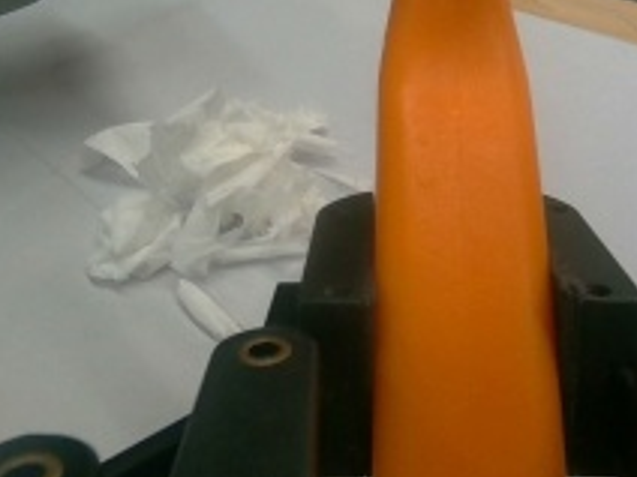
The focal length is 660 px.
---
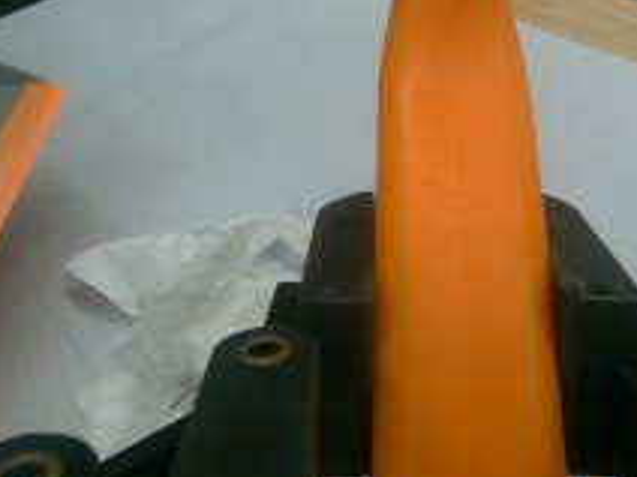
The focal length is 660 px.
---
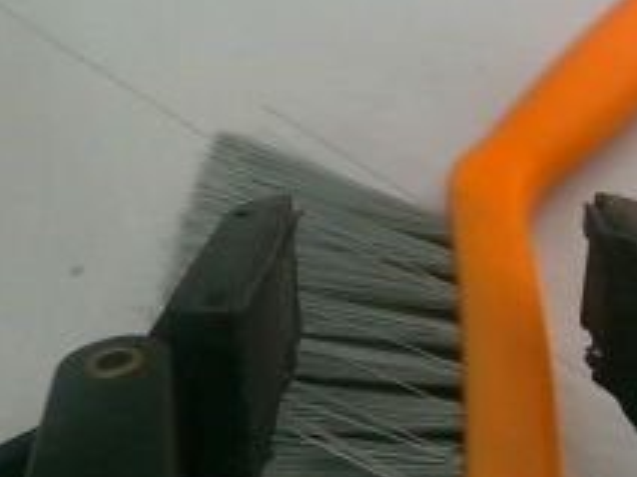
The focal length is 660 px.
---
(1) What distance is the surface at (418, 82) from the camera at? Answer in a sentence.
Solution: The scene depth at the surface at (418, 82) is 18.2 centimetres.
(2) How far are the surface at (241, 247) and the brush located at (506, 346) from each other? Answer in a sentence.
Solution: The distance separating the surface at (241, 247) and the brush located at (506, 346) is roughly 6.1 centimetres.
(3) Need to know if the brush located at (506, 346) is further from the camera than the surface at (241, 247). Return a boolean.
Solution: True
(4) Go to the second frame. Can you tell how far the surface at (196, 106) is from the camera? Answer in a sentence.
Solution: The camera sees the surface at (196, 106) at a depth of 36.7 centimetres.
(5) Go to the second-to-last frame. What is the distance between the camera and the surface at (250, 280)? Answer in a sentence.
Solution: From the lens, the surface at (250, 280) is about 21.3 centimetres away.
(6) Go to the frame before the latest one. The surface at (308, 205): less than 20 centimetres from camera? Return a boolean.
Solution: False
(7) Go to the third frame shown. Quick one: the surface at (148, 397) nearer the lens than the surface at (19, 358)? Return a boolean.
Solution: True
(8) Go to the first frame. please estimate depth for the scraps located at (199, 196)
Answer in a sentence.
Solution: The distance between the lens and the scraps located at (199, 196) is 28.9 centimetres.
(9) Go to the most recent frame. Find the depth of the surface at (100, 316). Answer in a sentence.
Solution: The z-distance from the camera to the surface at (100, 316) is 16.2 centimetres.
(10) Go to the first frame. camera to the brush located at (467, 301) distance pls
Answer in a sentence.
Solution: The depth of the brush located at (467, 301) is 7.9 centimetres.
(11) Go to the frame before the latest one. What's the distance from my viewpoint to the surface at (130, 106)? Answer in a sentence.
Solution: The distance from the camera to the surface at (130, 106) comes out to 37.8 centimetres.
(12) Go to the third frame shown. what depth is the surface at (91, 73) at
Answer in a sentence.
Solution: The surface at (91, 73) appears at a camera distance of 20.2 centimetres.
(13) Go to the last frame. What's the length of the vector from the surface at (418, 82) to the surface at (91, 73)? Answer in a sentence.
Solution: The straight-line distance between the surface at (418, 82) and the surface at (91, 73) is 9.9 centimetres.
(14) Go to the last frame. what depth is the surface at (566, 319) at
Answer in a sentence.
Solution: The estimated depth of the surface at (566, 319) from the camera is 13.6 centimetres.
